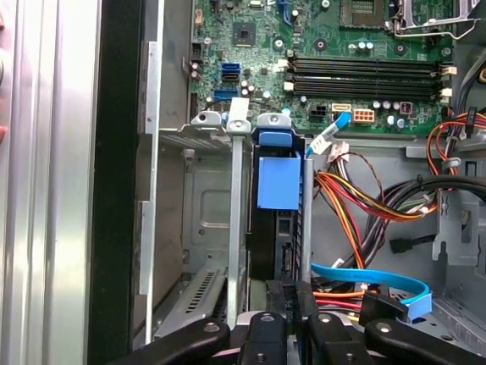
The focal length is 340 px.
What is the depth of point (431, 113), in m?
0.310
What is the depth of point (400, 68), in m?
0.305
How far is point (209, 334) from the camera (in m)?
0.099
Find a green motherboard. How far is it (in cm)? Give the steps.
Pixel: (301, 22)
Edge pixels: (192, 47), (451, 47)
Apparent size = 451 − 192 = 259 px
Real size ≈ 24.1 cm
Depth = focal length × real size / apparent size = 340 × 24.1 / 259 = 31.6 cm
